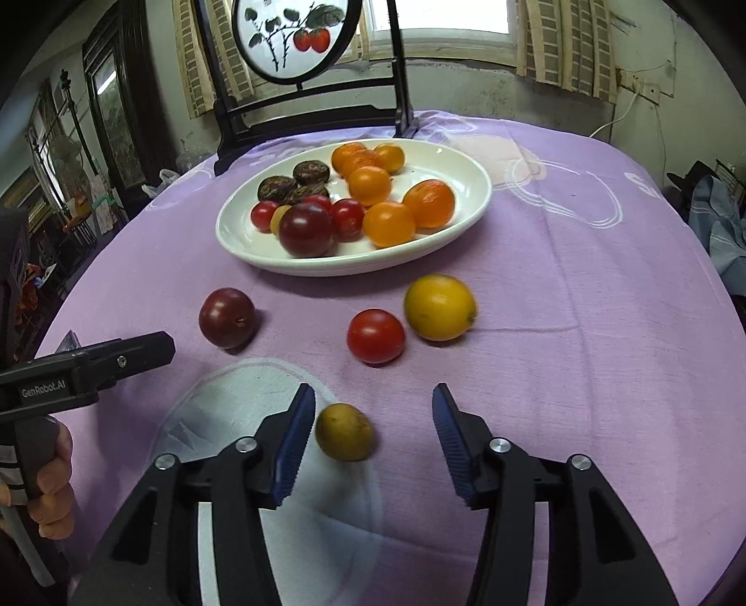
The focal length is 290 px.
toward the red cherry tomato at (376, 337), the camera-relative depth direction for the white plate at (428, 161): closer
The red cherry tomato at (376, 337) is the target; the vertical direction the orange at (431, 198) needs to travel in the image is down.
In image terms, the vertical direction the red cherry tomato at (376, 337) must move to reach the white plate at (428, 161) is up.
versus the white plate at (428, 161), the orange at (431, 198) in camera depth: closer
